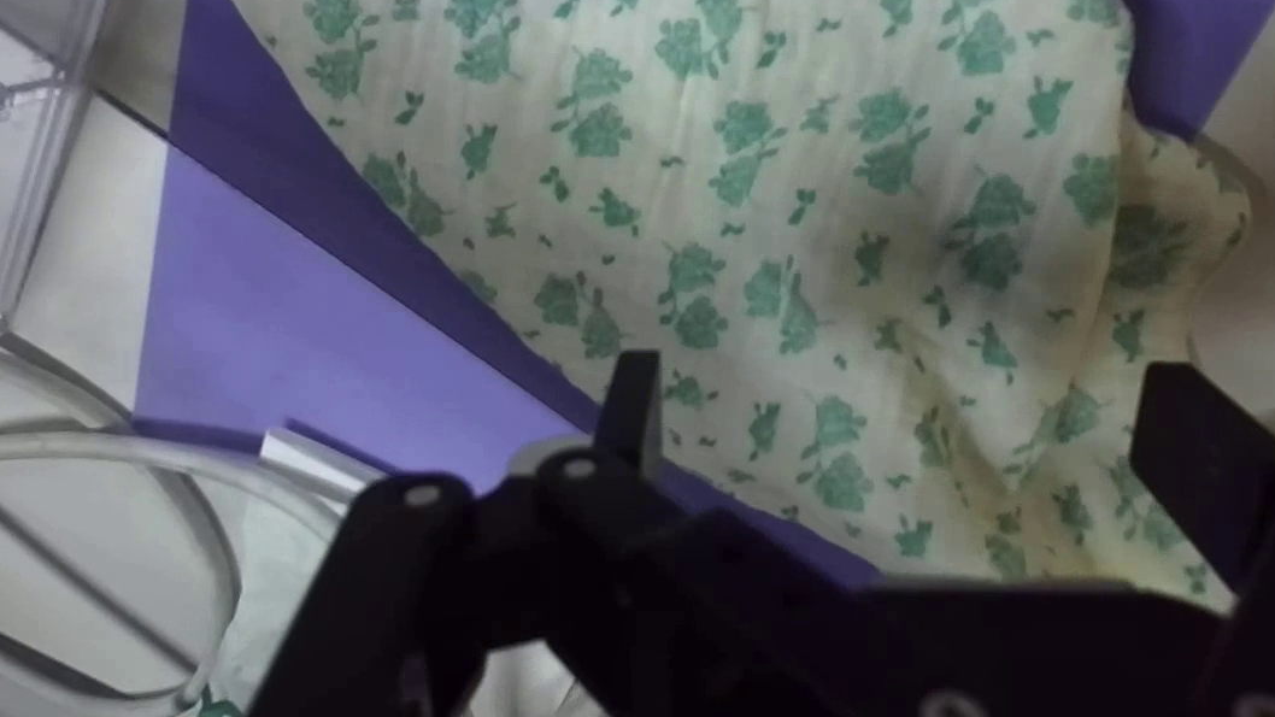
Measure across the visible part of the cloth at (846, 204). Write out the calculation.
Real span ≈ 22.3 cm
Endpoints: (359, 168), (1242, 235)
Apparent span = √((1242 - 359)² + (235 - 168)²) = 886 px
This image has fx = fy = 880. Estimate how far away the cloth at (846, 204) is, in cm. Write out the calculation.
Depth = focal length × real span / apparent span = 880 × 22.3 / 886 = 22.1 cm
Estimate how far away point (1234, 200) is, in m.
0.208
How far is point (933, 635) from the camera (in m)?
0.082
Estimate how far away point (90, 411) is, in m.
0.290
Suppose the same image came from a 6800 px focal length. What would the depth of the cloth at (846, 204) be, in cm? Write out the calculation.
Depth = focal length × real span / apparent span = 6800 × 22.3 / 886 = 171.2 cm
